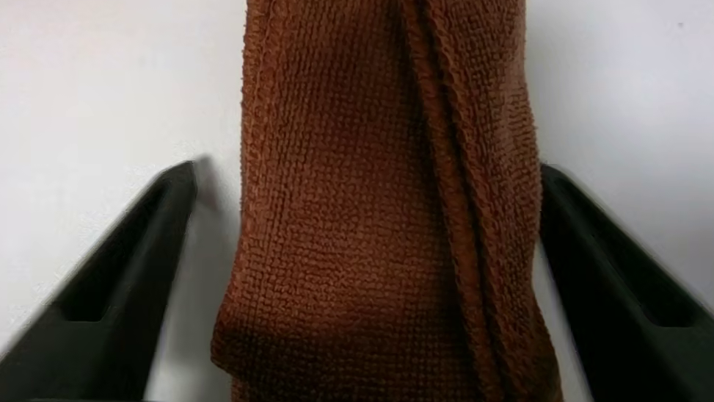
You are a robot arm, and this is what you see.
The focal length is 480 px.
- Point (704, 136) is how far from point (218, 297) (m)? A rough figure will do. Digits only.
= 0.18
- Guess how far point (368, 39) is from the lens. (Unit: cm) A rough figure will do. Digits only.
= 9
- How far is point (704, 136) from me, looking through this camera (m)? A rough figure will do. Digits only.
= 0.18
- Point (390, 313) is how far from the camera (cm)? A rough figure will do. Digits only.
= 9
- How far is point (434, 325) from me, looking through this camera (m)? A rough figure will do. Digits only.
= 0.09
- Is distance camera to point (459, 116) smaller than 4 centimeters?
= No
